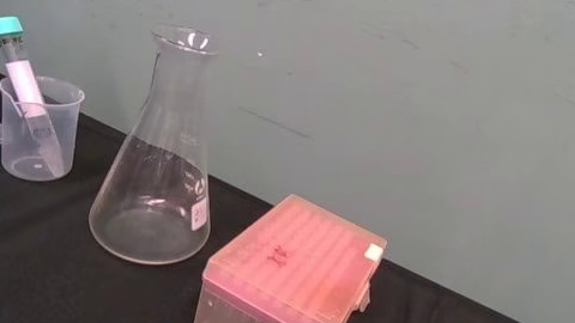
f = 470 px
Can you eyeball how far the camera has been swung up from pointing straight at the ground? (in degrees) 65
